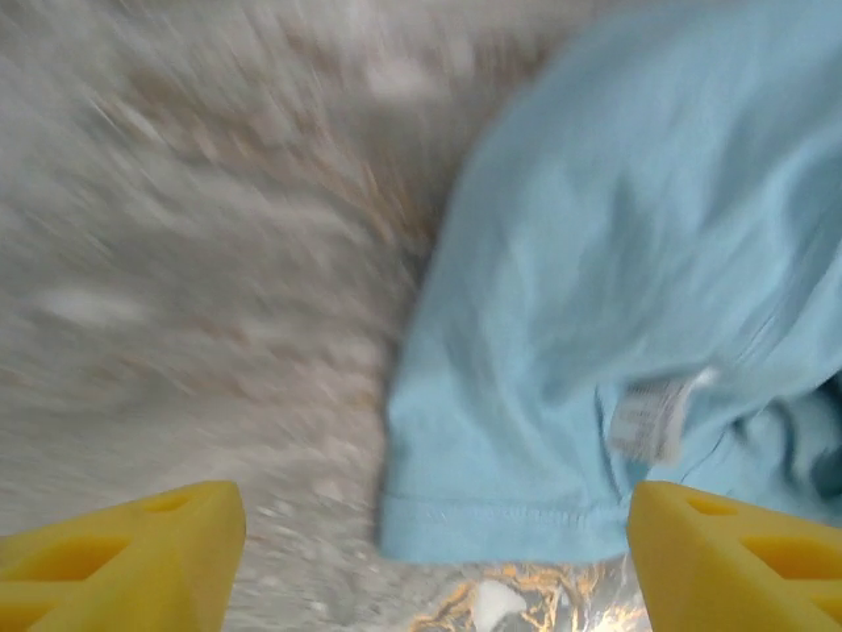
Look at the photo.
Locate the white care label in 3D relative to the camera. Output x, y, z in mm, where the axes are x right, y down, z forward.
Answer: (81, 38, 188)
